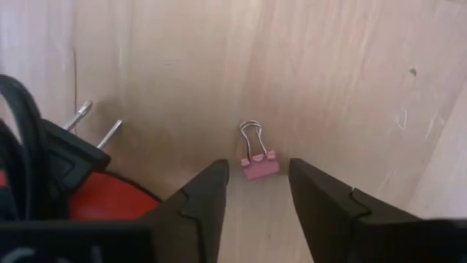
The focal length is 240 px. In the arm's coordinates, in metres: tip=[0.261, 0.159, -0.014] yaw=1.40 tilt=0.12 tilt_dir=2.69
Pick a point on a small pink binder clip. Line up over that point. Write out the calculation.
Small pink binder clip: at (260, 165)
Spot straight below the gripper: (256, 171)
Error right in the picture ≈ 0.001 m
Error up in the picture ≈ 0.003 m
Picture right, in the arm's axes = (cos(yaw), sin(yaw)) = (cos(1.40), sin(1.40)) = (0.170, 0.985)
Picture up, in the arm's axes = (-sin(yaw), cos(yaw)) = (-0.985, 0.170)
Move = error right × picture right + error up × picture up = 0.001 × (0.170, 0.985) + 0.003 × (-0.985, 0.170) = (-0.003, 0.001) m
Goal = tip + move = (0.261, 0.159) + (-0.003, 0.001) = (0.258, 0.160) m
Distance to move = √((-0.003)² + 0.001²) = 0.003 m
Lined up already (within 0.02 m)? 0.003 < 0.02, so yes
